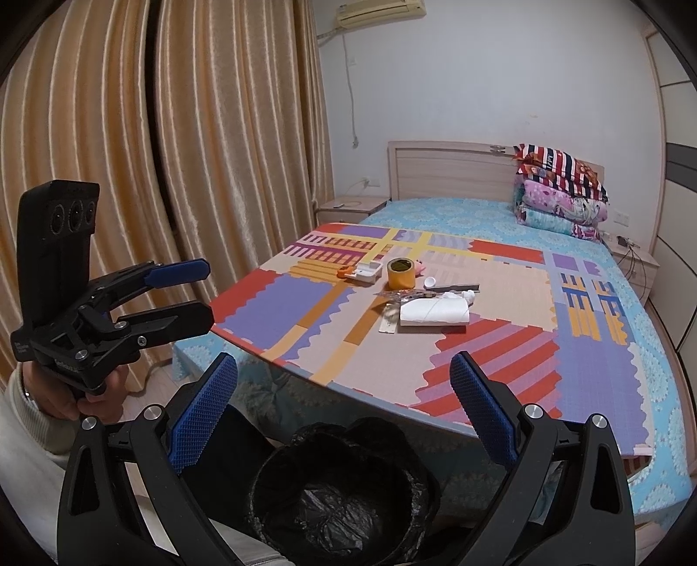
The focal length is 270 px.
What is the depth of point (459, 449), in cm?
41.3
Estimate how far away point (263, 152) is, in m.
1.595
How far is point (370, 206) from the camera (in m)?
2.061
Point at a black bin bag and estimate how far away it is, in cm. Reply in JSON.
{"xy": [342, 496], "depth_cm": 37.9}
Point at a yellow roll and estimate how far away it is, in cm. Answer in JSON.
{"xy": [400, 270], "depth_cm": 46.5}
